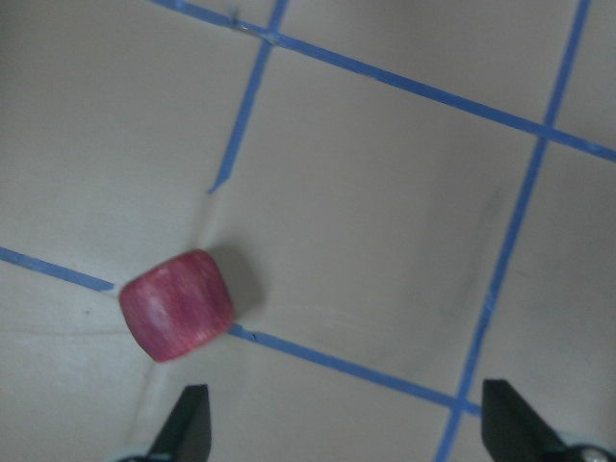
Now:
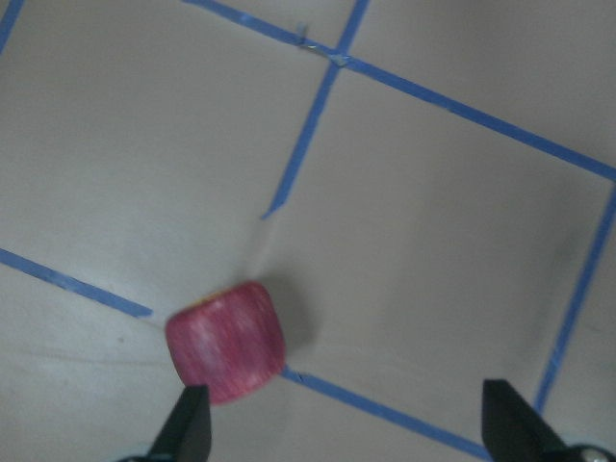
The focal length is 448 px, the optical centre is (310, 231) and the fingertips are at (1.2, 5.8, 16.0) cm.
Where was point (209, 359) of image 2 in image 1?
[156, 321]
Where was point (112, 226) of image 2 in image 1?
[70, 210]
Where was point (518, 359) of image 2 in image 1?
[455, 307]
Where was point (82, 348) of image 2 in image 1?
[52, 323]
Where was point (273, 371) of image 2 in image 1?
[218, 328]
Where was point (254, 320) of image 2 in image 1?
[197, 284]
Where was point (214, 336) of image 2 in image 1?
[159, 300]
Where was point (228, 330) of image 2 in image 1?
[171, 293]
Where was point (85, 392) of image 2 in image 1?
[58, 362]
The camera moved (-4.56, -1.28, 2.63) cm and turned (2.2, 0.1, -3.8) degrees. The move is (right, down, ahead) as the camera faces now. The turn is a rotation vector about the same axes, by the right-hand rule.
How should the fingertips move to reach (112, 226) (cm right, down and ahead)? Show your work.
Match in image 1: (70, 210)
Lens distortion: small
Corrected for the turn = (70, 210) rotated by (-2.2, -0.1, 3.8) degrees = (71, 211)
Shift in x = 71 − 112 = -41 px
Pixels from centre = 71 − 310 = -239 px
Depth = (focal length × move right − pixels from centre × move ahead) ÷ shift = (448 × (-4.56) − (-239) × 2.63) ÷ (-41) = (-2042.88 − (-628.57)) ÷ (-41) = -1414.31 ÷ (-41) = 34.5 cm
Right of the camera = (x − centre x) × depth ÷ focal length = (112 − 310) × 34.5 ÷ 448 = -15.2 cm
Down from the camera = (y − centre y) × depth ÷ focal length = (226 − 231) × 34.5 ÷ 448 = -0.4 cm
Offset = (right, down, depth) − fingertips = (-15.2, -0.4, 34.5) − (1.2, 5.8, 16.0) = (-16.4, -6.2, 18.5) cm
Between the fingers? no
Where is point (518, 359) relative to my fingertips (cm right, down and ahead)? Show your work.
Match in image 1: (455, 307)
Lens distortion: small
Corrected for the turn = (455, 307) rotated by (-2.2, -0.1, 3.8) degrees = (449, 334)
Shift in x = 449 − 518 = -69 px
Pixels from centre = 449 − 310 = 139 px
Depth = (focal length × move right − pixels from centre × move ahead) ÷ shift = (448 × (-4.56) − 139 × 2.63) ÷ (-69) = (-2042.88 − 365.57) ÷ (-69) = -2408.45 ÷ (-69) = 34.9 cm
Right of the camera = (x − centre x) × depth ÷ focal length = (518 − 310) × 34.9 ÷ 448 = 16.2 cm
Down from the camera = (y − centre y) × depth ÷ focal length = (359 − 231) × 34.9 ÷ 448 = 10.0 cm
Offset = (right, down, depth) − fingertips = (16.2, 10.0, 34.9) − (1.2, 5.8, 16.0) = (15.0, 4.2, 18.9) cm
Between the fingers? no
